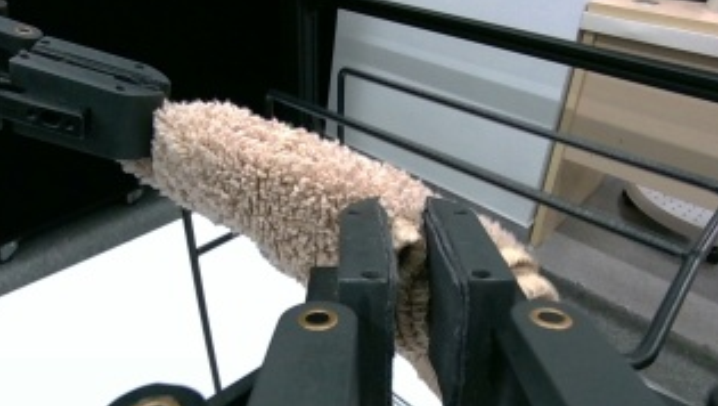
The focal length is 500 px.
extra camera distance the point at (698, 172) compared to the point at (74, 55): 103 centimetres
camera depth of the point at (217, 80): 154 centimetres
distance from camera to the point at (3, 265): 146 centimetres
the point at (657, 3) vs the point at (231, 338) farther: The point at (657, 3)
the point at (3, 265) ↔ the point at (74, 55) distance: 164 centimetres
